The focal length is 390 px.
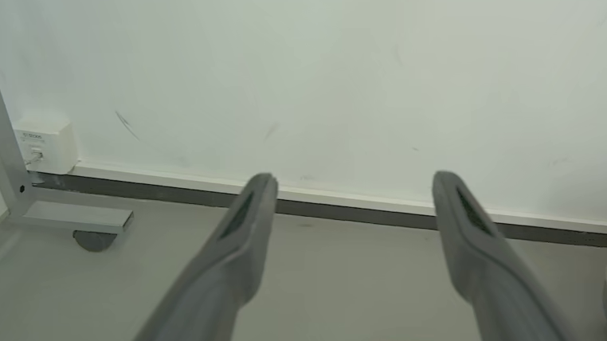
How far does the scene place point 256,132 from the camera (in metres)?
0.754

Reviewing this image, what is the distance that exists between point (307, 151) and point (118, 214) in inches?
13.86

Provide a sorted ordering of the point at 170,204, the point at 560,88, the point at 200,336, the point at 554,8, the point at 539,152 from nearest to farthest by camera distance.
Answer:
the point at 200,336 → the point at 554,8 → the point at 560,88 → the point at 539,152 → the point at 170,204

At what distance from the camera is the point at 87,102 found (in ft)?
2.464

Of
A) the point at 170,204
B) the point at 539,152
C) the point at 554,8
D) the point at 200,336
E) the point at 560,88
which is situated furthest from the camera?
the point at 170,204

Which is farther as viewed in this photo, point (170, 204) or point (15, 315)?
point (170, 204)

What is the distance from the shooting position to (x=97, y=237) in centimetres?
72.3

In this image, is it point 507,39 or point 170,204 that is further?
point 170,204

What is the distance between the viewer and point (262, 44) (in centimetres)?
65.7

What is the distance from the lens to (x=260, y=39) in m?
0.652

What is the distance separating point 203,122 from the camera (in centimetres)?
75.3

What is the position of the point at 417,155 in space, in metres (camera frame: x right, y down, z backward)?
(0.226, -0.030, -0.752)

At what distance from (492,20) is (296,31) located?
0.323 m

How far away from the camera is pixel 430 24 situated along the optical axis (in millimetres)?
609

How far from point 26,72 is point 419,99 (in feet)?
2.318

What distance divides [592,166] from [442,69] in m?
0.396

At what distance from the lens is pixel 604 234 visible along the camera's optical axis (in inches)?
32.29

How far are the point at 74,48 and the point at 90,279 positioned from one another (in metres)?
0.394

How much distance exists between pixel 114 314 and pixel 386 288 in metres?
0.453

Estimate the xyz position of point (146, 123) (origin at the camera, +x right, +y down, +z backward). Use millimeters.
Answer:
(-294, -91, -766)

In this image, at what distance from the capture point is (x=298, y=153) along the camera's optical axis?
774 millimetres

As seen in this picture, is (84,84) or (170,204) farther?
(170,204)

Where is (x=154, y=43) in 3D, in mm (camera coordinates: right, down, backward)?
(-249, -216, -674)
